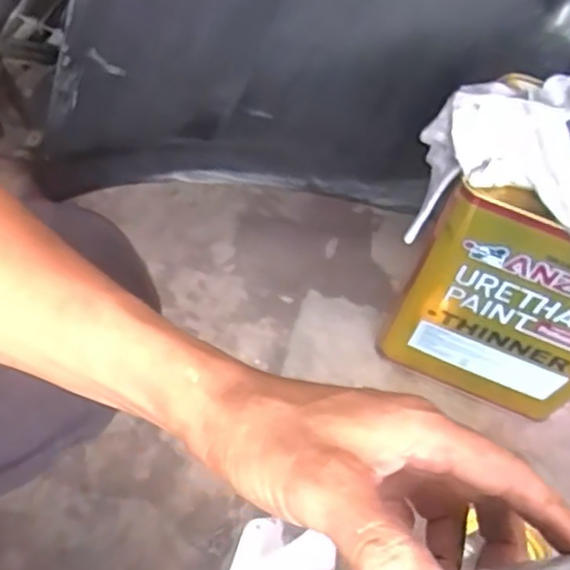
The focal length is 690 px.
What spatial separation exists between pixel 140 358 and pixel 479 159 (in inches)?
9.35

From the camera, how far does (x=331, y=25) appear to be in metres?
0.532

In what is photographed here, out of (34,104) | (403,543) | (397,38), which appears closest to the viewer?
(403,543)

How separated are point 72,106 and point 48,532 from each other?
37.3 centimetres

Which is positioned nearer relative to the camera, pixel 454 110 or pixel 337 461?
pixel 337 461

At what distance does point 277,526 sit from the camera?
21.73 inches

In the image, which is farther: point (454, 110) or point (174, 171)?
point (174, 171)

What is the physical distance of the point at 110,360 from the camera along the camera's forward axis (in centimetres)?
29.0

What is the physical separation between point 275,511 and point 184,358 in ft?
0.240

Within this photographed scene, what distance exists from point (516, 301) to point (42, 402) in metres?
0.315

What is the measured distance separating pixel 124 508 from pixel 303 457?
37.7cm

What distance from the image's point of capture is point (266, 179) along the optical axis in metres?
0.633

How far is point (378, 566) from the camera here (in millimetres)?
226

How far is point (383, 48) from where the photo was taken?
0.548m

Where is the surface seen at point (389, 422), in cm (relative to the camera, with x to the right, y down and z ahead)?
(4.1, 5.5, 27.0)

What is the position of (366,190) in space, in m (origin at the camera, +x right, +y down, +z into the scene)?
(0.072, -0.082, 0.629)

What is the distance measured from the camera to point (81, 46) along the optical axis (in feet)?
1.933

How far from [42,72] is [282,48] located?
305 millimetres

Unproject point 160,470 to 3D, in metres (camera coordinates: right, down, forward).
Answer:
(-0.109, 0.163, 0.584)

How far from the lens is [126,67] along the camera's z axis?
1.924ft

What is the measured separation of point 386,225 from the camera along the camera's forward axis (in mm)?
691

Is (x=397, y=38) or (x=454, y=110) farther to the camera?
(x=397, y=38)

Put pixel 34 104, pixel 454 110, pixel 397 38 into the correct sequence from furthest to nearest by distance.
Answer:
1. pixel 34 104
2. pixel 397 38
3. pixel 454 110
